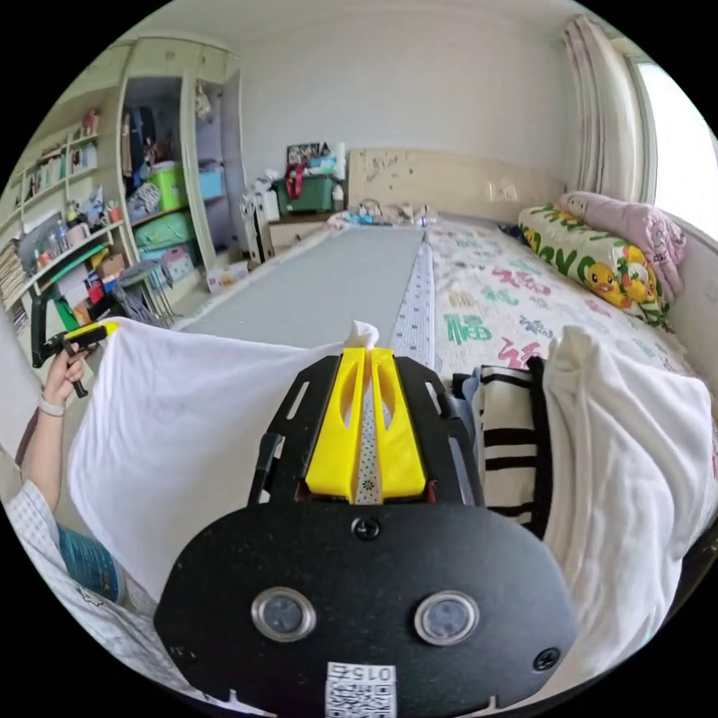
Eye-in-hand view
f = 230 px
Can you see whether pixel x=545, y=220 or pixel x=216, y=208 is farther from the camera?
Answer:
pixel x=216, y=208
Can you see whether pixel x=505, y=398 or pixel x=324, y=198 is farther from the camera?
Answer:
pixel x=324, y=198
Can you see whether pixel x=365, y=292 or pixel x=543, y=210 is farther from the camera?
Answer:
pixel x=543, y=210
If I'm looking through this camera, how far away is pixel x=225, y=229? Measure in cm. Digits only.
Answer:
232.0
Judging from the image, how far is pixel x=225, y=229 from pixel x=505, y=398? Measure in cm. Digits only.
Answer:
325.8
